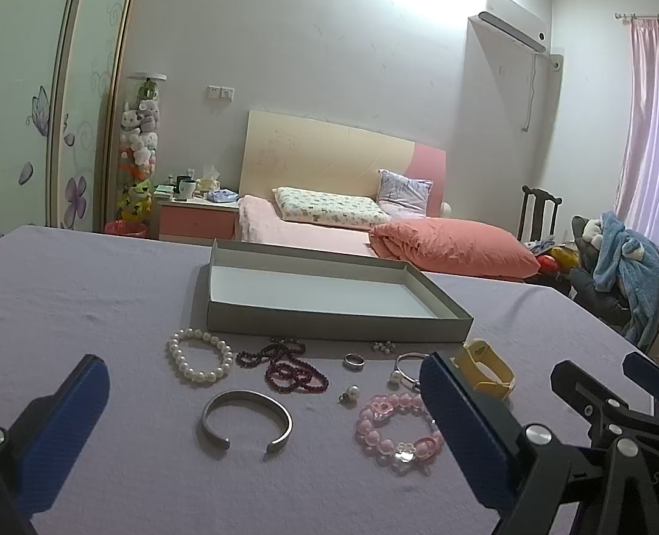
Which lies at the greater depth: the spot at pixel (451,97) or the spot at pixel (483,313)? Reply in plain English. It's the spot at pixel (451,97).
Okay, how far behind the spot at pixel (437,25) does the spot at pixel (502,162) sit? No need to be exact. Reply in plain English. 0.6 m, approximately.
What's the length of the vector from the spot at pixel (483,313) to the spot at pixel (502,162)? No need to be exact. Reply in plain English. Best guess: 2.8 m.
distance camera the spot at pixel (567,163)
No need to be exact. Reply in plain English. Its depth is about 2.7 m.
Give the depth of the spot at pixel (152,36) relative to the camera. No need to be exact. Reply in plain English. It's 1.8 m away.
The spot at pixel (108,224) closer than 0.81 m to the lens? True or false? False.
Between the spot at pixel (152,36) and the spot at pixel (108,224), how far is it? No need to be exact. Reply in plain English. They're about 1.2 m apart.
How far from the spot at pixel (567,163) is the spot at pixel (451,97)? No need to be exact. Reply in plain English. 1.2 m
